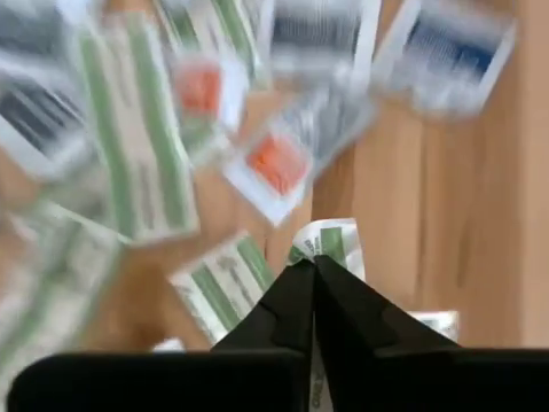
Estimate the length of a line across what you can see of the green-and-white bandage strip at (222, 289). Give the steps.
True span: about 3.5 cm
Opposite edges: (190, 311), (265, 262)
Span in the image = sqrt((265 - 190)^2 + (311 - 262)^2) = 90 px
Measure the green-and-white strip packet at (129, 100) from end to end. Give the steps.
True span: about 9.4 cm
Opposite edges: (113, 24), (160, 239)
Span in the image = sqrt((160 - 113)^2 + (239 - 24)^2) = 220 px
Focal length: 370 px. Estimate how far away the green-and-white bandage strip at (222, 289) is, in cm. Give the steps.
Distance = focal length * true span / span in the image = 370 * 3.5 / 90 = 14.4 cm
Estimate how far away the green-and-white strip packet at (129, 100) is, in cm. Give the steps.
Distance = focal length * true span / span in the image = 370 * 9.4 / 220 = 15.8 cm
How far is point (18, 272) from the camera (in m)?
0.145
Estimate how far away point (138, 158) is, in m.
0.151
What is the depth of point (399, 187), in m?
0.154
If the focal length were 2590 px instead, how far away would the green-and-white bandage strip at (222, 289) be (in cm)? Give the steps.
Distance = focal length * true span / span in the image = 2590 * 3.5 / 90 = 100.7 cm
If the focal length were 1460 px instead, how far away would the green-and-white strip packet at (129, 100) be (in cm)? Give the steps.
Distance = focal length * true span / span in the image = 1460 * 9.4 / 220 = 62.4 cm
